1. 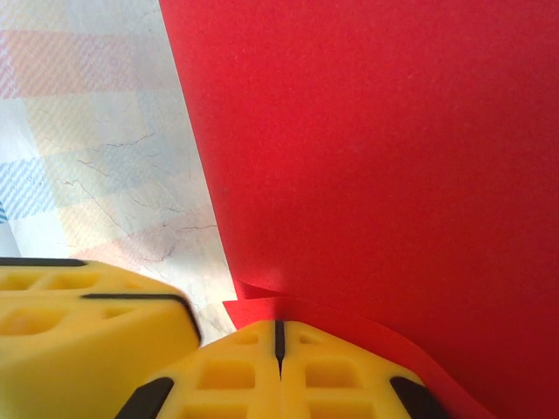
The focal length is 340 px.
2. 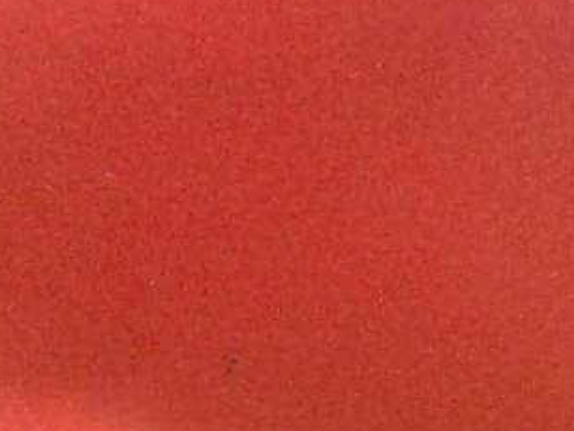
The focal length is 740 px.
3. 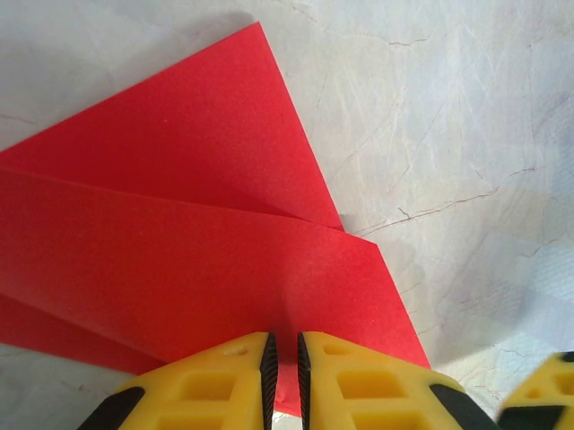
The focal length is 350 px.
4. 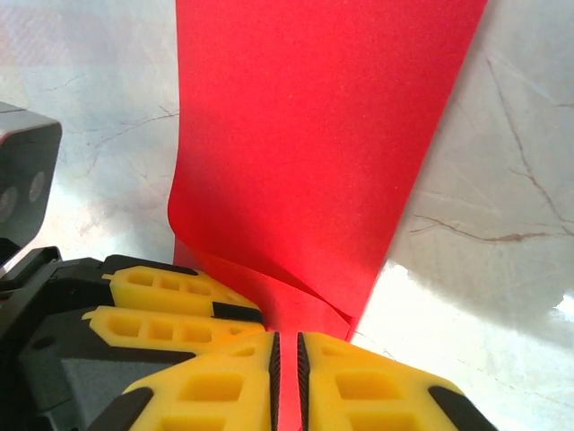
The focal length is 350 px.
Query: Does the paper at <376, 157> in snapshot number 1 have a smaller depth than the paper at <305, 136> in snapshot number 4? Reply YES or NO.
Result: YES.
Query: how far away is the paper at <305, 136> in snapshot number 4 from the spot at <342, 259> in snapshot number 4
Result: Approximately 4.2 centimetres.
